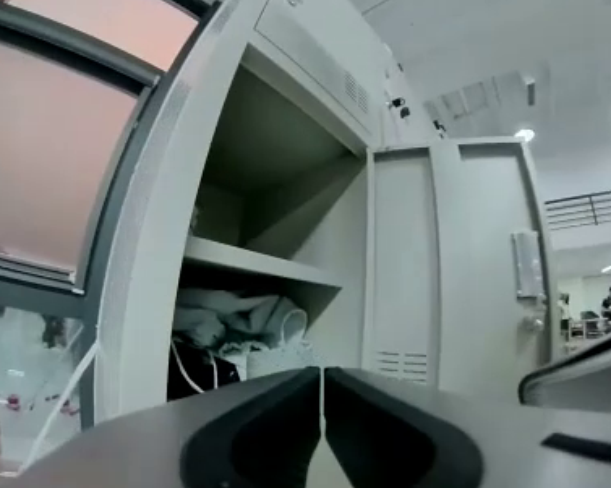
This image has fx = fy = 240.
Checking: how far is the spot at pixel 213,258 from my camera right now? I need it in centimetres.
22.8 centimetres
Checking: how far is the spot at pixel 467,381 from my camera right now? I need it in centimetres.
24.8 centimetres
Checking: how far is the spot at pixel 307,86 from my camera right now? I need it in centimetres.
28.6 centimetres
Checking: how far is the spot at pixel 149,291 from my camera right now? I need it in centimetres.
14.0 centimetres
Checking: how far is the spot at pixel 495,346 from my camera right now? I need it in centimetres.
24.7 centimetres
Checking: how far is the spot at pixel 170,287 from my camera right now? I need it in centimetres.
15.1 centimetres
